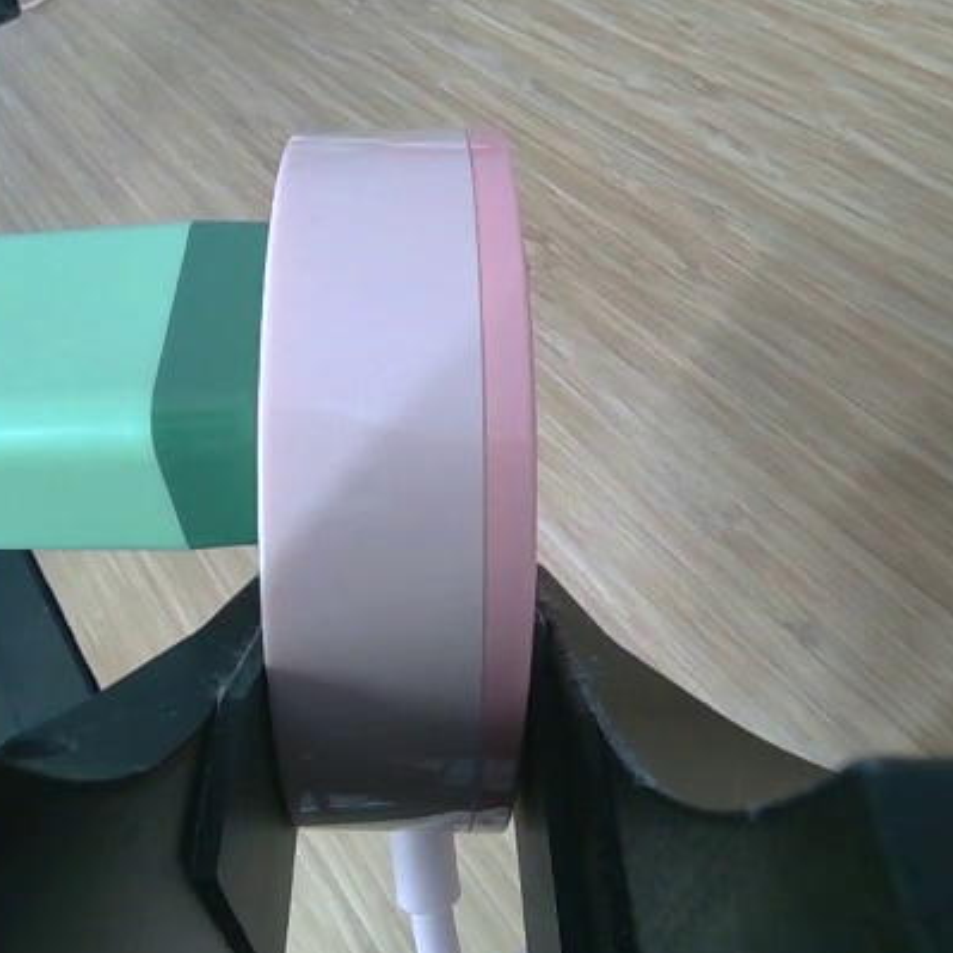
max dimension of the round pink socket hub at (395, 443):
8.1 cm.
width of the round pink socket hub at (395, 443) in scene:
2.7 cm.
